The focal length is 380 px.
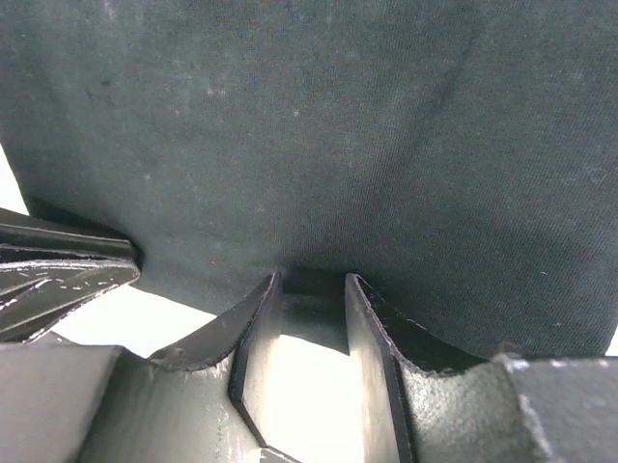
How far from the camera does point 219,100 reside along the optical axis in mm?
128

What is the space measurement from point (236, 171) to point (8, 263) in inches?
3.72

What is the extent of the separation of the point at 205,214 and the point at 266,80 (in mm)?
61

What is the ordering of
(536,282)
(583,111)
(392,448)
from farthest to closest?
(536,282), (583,111), (392,448)

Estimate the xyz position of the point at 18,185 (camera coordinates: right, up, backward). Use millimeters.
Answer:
(-152, 27, -192)

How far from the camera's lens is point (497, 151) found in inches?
4.05

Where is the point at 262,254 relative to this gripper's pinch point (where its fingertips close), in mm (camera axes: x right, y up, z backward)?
(-20, 11, -3)

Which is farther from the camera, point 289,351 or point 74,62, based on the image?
point 289,351

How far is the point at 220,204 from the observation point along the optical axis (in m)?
0.148

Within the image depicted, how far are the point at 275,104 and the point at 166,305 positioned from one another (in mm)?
142

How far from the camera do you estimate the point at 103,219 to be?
18.5cm

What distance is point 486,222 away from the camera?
0.112 m

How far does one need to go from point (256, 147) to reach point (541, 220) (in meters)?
0.091

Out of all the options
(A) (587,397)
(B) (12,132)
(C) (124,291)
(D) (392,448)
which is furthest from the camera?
(C) (124,291)

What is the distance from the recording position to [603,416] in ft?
0.099

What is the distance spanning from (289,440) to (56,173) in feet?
0.646

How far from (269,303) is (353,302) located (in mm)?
26

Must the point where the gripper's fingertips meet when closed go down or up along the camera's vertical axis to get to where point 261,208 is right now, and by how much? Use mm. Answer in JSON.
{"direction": "up", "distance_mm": 29}

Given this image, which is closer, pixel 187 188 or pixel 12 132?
pixel 187 188

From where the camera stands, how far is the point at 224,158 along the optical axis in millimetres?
138

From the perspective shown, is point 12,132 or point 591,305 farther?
point 12,132

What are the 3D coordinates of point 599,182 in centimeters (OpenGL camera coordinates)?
(7.2, 1.4, -9.6)

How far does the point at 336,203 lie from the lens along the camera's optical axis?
0.127 metres

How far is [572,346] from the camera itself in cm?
11.7

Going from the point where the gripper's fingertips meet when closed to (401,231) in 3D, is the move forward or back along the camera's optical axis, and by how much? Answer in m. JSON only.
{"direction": "back", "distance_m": 0.024}

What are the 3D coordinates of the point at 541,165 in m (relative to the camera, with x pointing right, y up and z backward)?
(0.059, 0.019, -0.099)

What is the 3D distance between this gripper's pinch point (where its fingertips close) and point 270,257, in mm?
20
